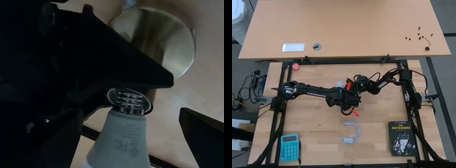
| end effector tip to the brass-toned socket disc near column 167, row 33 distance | 4 in |
